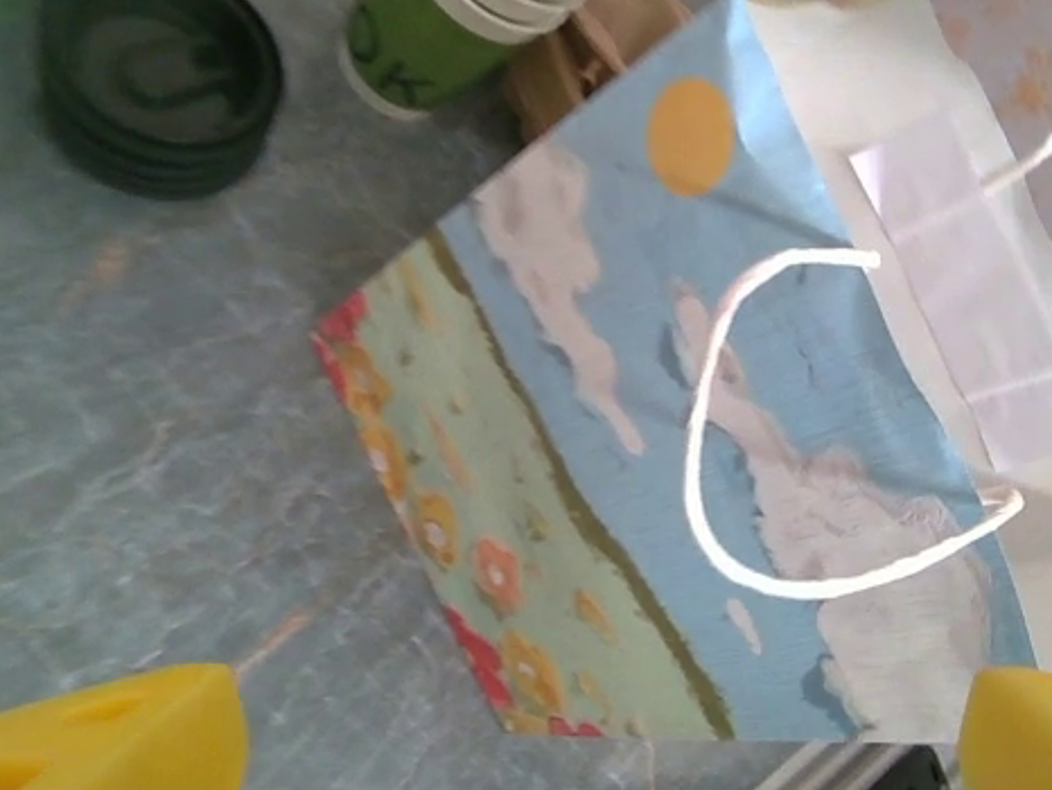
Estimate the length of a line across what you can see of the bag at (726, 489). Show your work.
True size ≈ 29.9 cm
Opposite edges: (481, 683), (1045, 239)
Size in the image = √((1045 - 481)² + (683 - 239)²) = 718 px
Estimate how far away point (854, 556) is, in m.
0.247
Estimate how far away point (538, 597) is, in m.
0.359
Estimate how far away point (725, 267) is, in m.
0.238
